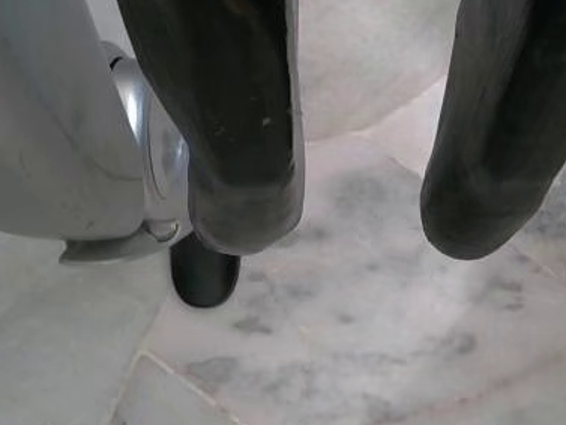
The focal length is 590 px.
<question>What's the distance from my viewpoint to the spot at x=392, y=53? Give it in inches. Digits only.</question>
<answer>25.4</answer>
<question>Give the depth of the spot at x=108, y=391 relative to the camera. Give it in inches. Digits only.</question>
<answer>23.0</answer>
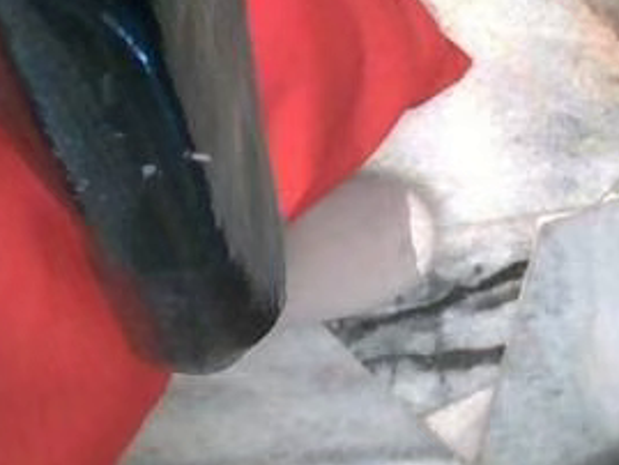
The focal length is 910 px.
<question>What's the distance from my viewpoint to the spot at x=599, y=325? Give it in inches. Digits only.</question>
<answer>29.5</answer>
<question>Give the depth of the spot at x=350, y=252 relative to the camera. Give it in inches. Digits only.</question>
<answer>25.7</answer>
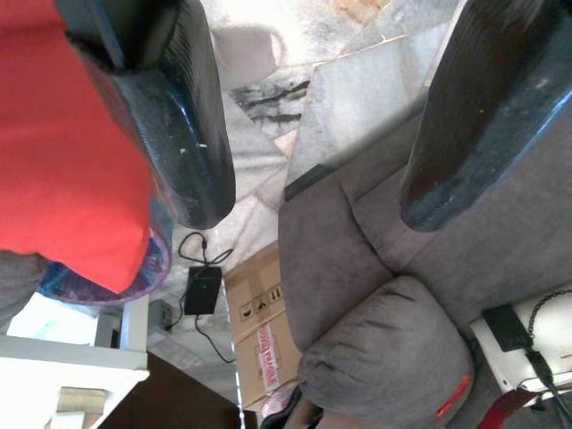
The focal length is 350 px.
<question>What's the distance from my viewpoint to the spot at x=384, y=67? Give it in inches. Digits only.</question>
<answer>32.1</answer>
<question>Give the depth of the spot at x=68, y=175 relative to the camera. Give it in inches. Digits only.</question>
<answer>13.1</answer>
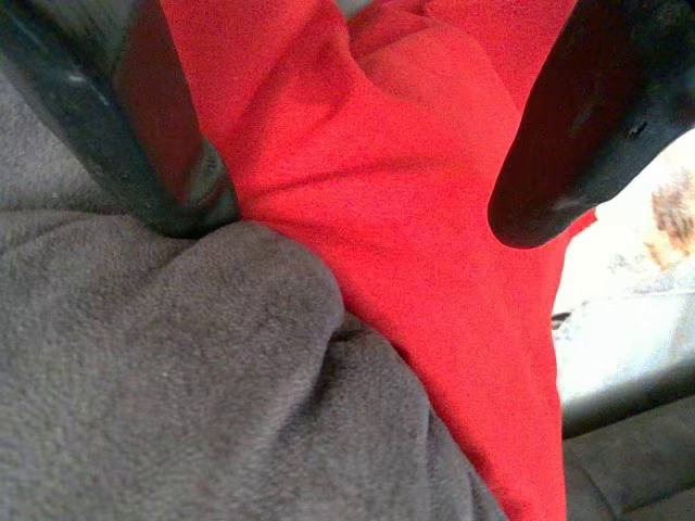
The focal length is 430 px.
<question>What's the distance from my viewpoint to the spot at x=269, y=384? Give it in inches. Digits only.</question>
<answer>2.6</answer>
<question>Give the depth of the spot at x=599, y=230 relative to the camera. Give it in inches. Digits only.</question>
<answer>25.3</answer>
